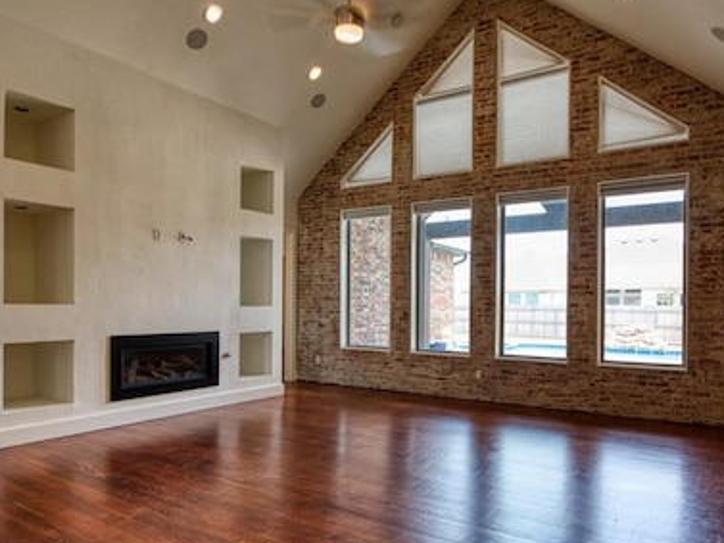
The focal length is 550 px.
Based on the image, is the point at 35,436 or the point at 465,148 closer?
the point at 35,436

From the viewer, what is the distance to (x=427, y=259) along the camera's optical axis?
25.1 feet

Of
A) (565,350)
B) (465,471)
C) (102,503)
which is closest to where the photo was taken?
(102,503)

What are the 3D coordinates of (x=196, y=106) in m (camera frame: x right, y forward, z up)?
(-1.88, 6.39, 1.86)

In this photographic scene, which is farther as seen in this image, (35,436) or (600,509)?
(35,436)

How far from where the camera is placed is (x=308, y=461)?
4.17 metres

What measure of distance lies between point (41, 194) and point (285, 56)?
10.3 ft

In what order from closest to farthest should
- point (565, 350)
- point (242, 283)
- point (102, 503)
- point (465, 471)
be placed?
point (102, 503) < point (465, 471) < point (565, 350) < point (242, 283)

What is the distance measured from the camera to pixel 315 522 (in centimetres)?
297

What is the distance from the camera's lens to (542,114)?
6782 mm

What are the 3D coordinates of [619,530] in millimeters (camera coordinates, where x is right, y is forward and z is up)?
(1394, 2873, -1407)

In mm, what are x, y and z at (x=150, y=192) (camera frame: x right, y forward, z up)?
(-2228, 5871, 816)

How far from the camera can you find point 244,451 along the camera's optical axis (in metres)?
4.45

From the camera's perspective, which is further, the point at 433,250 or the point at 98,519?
the point at 433,250

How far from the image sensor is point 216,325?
6543mm

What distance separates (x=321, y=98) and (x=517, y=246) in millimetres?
3223

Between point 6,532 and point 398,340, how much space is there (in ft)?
17.6

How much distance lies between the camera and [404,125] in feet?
25.7

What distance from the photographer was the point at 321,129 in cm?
789

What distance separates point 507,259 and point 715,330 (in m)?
2.37

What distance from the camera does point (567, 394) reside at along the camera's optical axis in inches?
249

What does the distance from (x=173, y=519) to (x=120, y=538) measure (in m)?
0.32

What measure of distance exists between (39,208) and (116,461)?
255 cm
